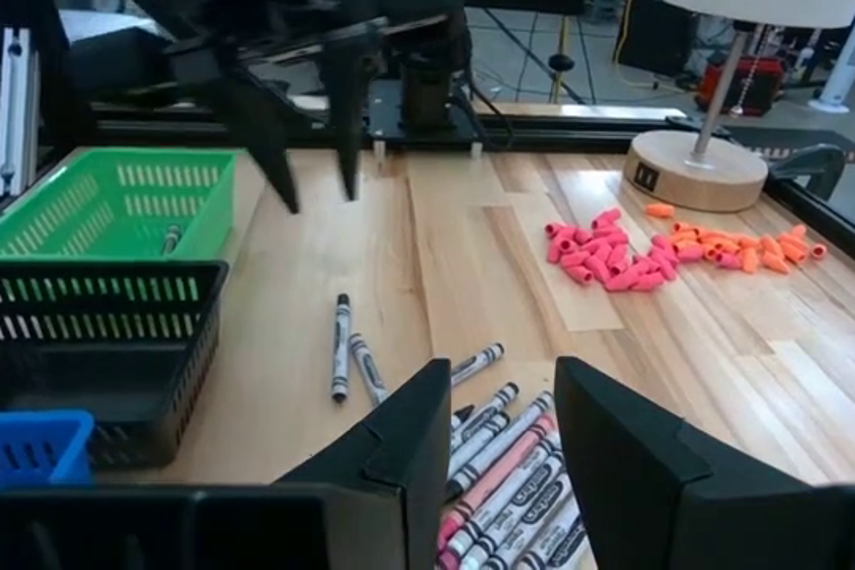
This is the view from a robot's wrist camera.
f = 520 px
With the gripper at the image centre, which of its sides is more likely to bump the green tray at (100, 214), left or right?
Left
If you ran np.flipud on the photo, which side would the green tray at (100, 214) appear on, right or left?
Left
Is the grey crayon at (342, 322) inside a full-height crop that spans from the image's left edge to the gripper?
Yes
